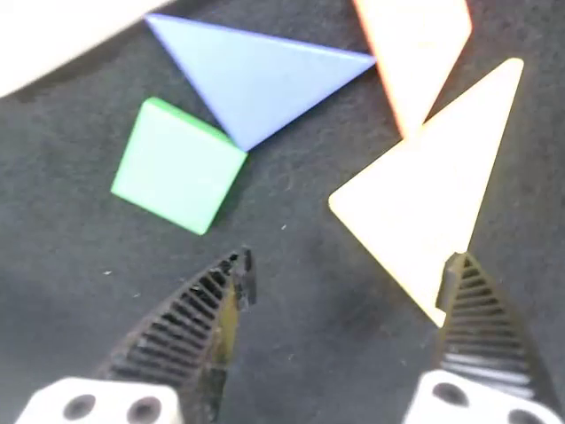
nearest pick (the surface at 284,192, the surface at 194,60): the surface at 194,60
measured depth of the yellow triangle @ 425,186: 14.6 centimetres
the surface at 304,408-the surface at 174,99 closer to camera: the surface at 174,99
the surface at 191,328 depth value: 9.3 centimetres
